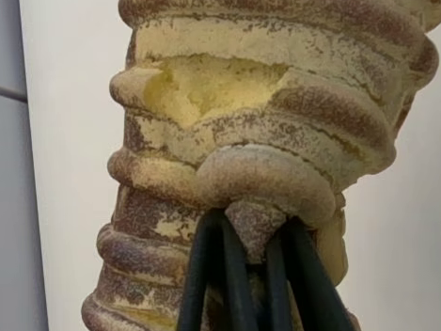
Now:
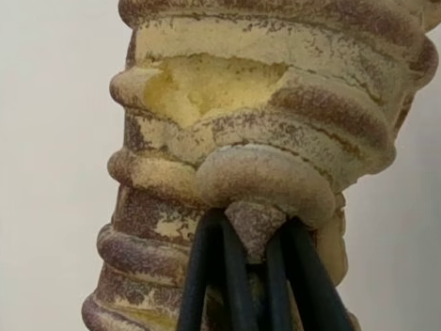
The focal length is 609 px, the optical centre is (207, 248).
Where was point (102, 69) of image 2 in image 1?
hidden
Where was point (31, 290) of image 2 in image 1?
[96, 220]
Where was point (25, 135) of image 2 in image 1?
[97, 73]
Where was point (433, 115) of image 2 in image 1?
out of view
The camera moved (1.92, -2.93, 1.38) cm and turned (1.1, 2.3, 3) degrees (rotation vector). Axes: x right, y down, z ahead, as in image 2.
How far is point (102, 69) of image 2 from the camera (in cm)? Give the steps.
In image 1: hidden, so can't triangulate
Estimated depth ≈ 32.2 cm
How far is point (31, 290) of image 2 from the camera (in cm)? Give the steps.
In image 1: (96, 220)
Lens distortion: small
Without the rotation = (96, 220) rotated by (-1.1, -2.3, -3) degrees = (70, 238)
Shift in y = 238 − 290 = -52 px
Pixels from centre = 238 − 248 = -10 px
Depth = (focal length × move down − pixels from centre × move ahead) / shift = (609 × (-2.93) − (-10) × 1.38) / (-52) = (-1784.37 − (-13.8)) / (-52) = -1770.57 / (-52) = 34.0 cm
